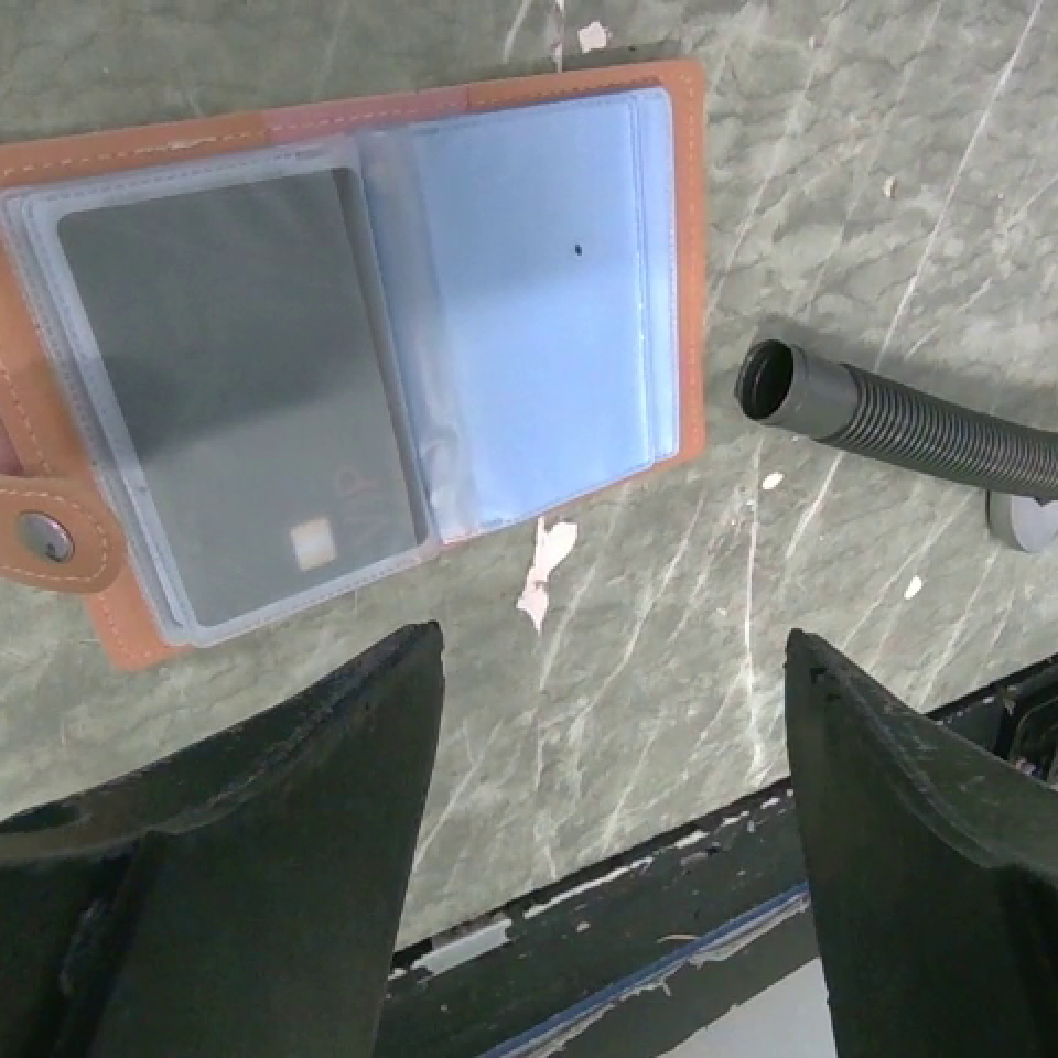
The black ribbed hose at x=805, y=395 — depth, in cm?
27 centimetres

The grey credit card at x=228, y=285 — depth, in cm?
18 centimetres

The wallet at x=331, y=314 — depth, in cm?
19 centimetres

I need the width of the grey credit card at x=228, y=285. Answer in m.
0.05 metres

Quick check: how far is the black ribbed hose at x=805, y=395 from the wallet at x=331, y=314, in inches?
5 inches

